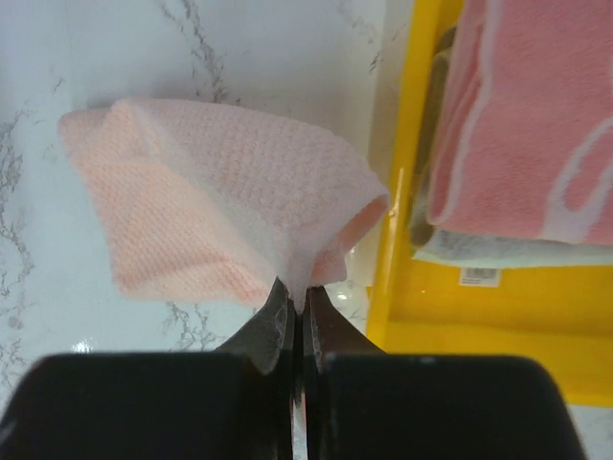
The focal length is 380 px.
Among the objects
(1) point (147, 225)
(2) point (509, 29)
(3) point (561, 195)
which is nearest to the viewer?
(2) point (509, 29)

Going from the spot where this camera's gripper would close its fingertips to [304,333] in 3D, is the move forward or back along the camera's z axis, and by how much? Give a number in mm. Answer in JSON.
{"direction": "back", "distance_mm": 59}

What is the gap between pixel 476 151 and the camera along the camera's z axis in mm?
183

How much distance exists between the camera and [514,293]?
0.957ft

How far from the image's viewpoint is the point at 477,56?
0.17 m

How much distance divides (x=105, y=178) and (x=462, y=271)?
0.26 m

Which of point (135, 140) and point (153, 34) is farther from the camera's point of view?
point (153, 34)

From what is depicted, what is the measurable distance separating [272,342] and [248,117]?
0.12m

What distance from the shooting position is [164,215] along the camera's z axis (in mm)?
232

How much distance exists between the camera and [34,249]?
302 mm

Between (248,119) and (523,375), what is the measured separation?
159 mm

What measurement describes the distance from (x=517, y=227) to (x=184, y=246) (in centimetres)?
19.3

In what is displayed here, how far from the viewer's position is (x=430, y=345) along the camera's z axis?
28.5 cm

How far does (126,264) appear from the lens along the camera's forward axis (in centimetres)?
24.7

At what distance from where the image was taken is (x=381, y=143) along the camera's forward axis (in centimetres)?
26.2

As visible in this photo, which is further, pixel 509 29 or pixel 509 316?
pixel 509 316

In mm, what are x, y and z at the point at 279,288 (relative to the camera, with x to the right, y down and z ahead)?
(-9, 19, 125)

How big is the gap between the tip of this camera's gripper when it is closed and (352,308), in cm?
16.8

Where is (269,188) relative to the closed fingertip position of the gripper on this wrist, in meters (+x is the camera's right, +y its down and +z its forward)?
(-0.012, -0.038, 0.004)

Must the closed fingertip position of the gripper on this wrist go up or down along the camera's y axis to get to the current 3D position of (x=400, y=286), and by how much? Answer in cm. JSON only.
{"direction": "down", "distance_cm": 2.2}

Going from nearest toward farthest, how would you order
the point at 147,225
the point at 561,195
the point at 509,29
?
the point at 509,29, the point at 561,195, the point at 147,225

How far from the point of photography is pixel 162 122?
0.19 meters

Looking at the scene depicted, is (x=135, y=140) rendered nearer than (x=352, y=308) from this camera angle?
Yes

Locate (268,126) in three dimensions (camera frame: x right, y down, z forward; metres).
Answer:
(-0.016, -0.046, 0.167)

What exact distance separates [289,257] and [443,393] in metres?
0.11

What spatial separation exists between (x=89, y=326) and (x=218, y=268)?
6.81 inches

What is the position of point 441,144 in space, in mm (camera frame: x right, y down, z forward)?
(70, -44, 191)
